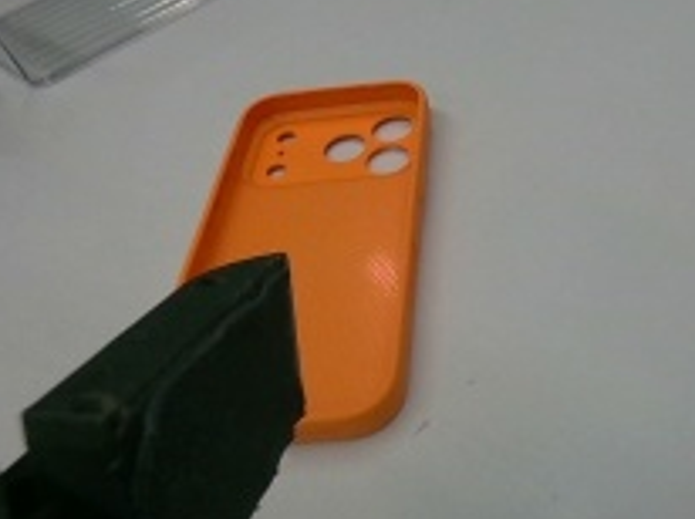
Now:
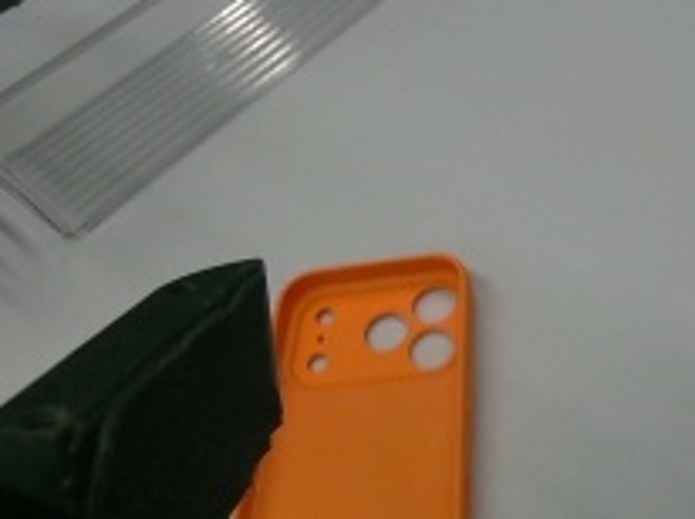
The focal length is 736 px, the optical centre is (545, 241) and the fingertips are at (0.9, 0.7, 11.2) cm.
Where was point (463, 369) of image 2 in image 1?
[417, 173]
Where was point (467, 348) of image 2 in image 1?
[421, 159]
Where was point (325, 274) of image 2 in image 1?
[289, 98]
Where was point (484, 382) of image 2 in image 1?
[436, 184]
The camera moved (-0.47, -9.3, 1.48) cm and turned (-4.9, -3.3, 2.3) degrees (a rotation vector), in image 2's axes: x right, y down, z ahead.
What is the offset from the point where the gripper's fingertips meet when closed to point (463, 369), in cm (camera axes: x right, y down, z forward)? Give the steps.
Match in image 1: (417, 173)
Lens distortion: small
Corrected for the turn = (417, 173) rotated by (4.9, 3.3, -2.3) degrees = (455, 114)
Parallax in y = 114 - 369 = -255 px
Pixels from centre = 114 - 241 = -127 px
Depth = (focal length × move down - pixels from centre × move ahead) / parallax = (736 × (-9.3) - (-127) × 1.48) / (-255) = (-6844.8 - (-187.96)) / (-255) = -6656.84 / (-255) = 26.1 cm
Right of the camera = (x - centre x) × depth / focal length = (463 - 545) × 26.1 / 736 = -2.9 cm
Down from the camera = (y - centre y) × depth / focal length = (369 - 241) × 26.1 / 736 = 4.5 cm
Offset = (right, down, depth) - fingertips = (-2.9, 4.5, 26.1) - (0.9, 0.7, 11.2) = (-3.8, 3.8, 14.9) cm
Between the fingers? no
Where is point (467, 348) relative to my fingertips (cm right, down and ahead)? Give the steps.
Match in image 1: (421, 159)
Lens distortion: small
Corrected for the turn = (421, 159) rotated by (4.9, 3.3, -2.3) degrees = (458, 100)
Parallax in y = 100 - 348 = -248 px
Pixels from centre = 100 - 241 = -141 px
Depth = (focal length × move down - pixels from centre × move ahead) / parallax = (736 × (-9.3) - (-141) × 1.48) / (-248) = (-6844.8 - (-208.68)) / (-248) = -6636.12 / (-248) = 26.8 cm
Right of the camera = (x - centre x) × depth / focal length = (467 - 545) × 26.8 / 736 = -2.8 cm
Down from the camera = (y - centre y) × depth / focal length = (348 - 241) × 26.8 / 736 = 3.9 cm
Offset = (right, down, depth) - fingertips = (-2.8, 3.9, 26.8) - (0.9, 0.7, 11.2) = (-3.7, 3.2, 15.6) cm
Between the fingers? no
